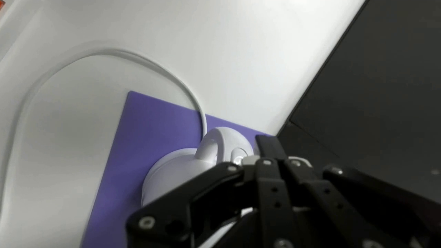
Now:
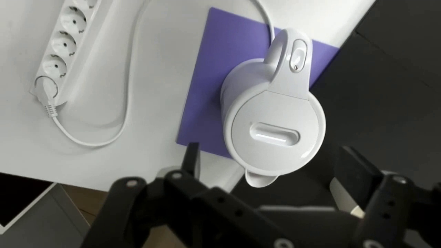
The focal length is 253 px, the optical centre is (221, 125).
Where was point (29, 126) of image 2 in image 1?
out of view
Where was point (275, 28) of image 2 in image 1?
[206, 115]
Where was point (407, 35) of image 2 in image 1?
[336, 125]
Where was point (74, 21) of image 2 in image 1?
out of view
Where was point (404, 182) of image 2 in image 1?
on the gripper
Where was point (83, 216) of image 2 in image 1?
out of view
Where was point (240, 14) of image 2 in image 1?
[166, 100]
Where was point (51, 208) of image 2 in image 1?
out of view
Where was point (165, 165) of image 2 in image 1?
out of view
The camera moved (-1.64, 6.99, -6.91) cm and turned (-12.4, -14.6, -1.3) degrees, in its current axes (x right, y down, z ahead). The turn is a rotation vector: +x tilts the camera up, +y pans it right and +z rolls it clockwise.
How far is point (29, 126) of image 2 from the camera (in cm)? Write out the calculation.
Same point in image 1: out of view, so can't triangulate
Estimated depth ≈ 50.1 cm
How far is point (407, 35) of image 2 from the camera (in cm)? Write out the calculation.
Same point in image 1: (336, 125)
Lens distortion: small
Without the rotation = (336, 125) rotated by (12.4, 14.6, 1.3) degrees = (432, 68)
Shift in y = 68 - 35 = 33 px
Pixels from centre = 68 - 125 = -57 px
Depth = (focal length · move down - pixels from centre · move ahead) / shift = (253 · 6.99 - (-57) · (-6.91)) / 33 = (1768.47 - 393.87) / 33 = 1374.6 / 33 = 41.7 cm
